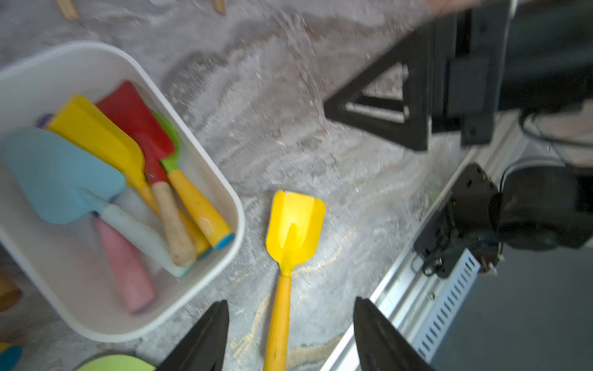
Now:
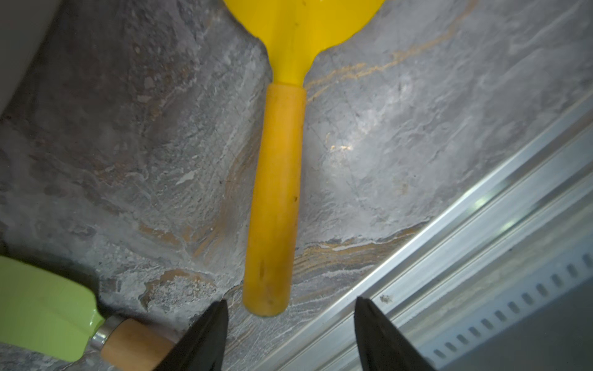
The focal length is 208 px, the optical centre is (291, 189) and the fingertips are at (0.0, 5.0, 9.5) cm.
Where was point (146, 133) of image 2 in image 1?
[229, 292]
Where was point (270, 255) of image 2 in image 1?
[278, 345]
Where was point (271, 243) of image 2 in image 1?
[280, 339]
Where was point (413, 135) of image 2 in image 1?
[330, 291]
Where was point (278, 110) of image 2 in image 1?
[282, 286]
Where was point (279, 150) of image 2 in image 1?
[282, 300]
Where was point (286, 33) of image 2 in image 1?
[285, 259]
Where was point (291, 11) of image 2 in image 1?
[286, 252]
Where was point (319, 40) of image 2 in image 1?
[295, 260]
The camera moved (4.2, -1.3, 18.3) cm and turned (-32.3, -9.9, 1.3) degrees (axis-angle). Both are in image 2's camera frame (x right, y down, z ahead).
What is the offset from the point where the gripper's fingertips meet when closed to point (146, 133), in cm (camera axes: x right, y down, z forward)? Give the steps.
Match in image 1: (229, 292)
Lens distortion: small
With the camera's turn undone = (229, 292) rotated by (32.3, 9.9, -1.3) degrees = (272, 167)
Shift in x = 272 - 146 = 126 px
Pixels from centre = 272 - 291 = -19 px
Depth = (focal length * move right - pixels from centre * move ahead) / shift = (208 * 4.2 - (-19) * 18.3) / 126 = (873.6 - (-347.7)) / 126 = 1221.3 / 126 = 9.7 cm
Right of the camera = (x - centre x) * depth / focal length = (146 - 291) * 9.7 / 208 = -6.8 cm
Down from the camera = (y - centre y) * depth / focal length = (133 - 189) * 9.7 / 208 = -2.6 cm
Offset = (right, down, depth) - fingertips = (-6.8, -2.6, 9.7) - (0.0, 5.0, 9.5) = (-6.8, -7.6, 0.2) cm
Would closing now pinch that exact spot? no
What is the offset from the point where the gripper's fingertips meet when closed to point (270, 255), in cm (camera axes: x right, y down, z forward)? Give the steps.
Match in image 1: (278, 345)
Lens distortion: small, but non-square pixels can throw off triangulation
Depth ~ 8.9 cm
Right of the camera = (x - centre x) * depth / focal length = (270 - 291) * 8.9 / 208 = -0.9 cm
Down from the camera = (y - centre y) * depth / focal length = (255 - 189) * 8.9 / 208 = 2.8 cm
Offset = (right, down, depth) - fingertips = (-0.9, 2.8, 8.9) - (0.0, 5.0, 9.5) = (-0.9, -2.2, -0.6) cm
Would closing now pinch that exact spot? no
